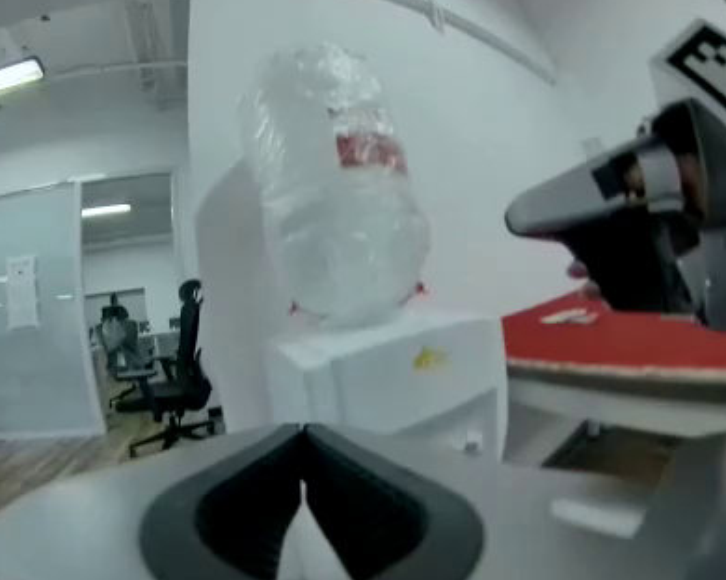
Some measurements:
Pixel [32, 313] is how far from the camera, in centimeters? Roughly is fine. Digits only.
133
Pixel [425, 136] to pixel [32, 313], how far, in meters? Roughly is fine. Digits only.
3.03
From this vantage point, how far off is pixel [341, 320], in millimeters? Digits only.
348
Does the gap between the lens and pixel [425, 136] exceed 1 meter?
no
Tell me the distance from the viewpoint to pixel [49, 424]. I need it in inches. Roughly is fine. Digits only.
53
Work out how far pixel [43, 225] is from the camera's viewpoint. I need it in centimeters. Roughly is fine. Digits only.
139
